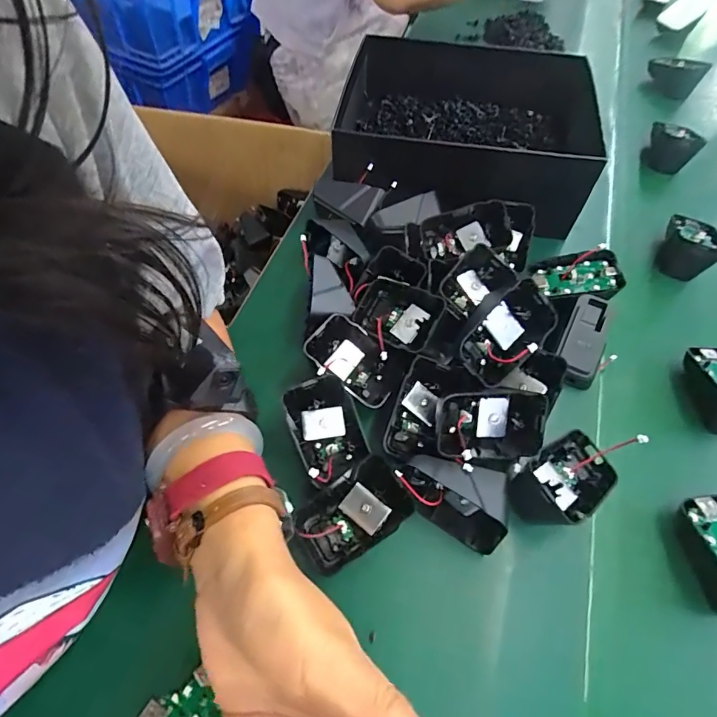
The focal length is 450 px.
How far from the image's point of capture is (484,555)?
0.923 feet

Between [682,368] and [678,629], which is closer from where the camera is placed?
[678,629]

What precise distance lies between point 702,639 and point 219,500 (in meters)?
0.305

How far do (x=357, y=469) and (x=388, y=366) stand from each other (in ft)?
0.278

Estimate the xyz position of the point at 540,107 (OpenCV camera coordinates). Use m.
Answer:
(0.199, -0.275, 0.493)

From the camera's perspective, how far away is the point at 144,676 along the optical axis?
245 mm

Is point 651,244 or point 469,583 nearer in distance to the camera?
point 469,583

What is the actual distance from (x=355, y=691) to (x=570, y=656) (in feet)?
0.675

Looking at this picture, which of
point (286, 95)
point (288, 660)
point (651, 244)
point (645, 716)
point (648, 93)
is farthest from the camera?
point (286, 95)

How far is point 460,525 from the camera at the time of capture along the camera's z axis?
0.289 metres

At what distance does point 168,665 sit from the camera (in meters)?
0.245

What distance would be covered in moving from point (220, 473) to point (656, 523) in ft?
0.964

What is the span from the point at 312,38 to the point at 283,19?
6.4 centimetres

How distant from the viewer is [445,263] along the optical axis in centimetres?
36.4

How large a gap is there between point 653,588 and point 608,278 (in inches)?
8.93

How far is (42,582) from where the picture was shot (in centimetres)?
17.3

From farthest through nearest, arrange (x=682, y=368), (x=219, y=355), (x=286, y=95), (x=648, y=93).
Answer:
(x=286, y=95) > (x=648, y=93) > (x=682, y=368) > (x=219, y=355)

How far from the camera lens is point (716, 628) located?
27.9 cm

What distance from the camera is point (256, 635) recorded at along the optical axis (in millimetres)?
180

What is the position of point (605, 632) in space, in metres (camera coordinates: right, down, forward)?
(0.160, 0.178, 0.292)

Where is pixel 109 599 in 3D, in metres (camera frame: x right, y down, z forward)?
(-0.142, 0.138, 0.257)

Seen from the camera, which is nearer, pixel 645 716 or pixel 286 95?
pixel 645 716

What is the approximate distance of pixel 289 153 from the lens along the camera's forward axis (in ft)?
2.279
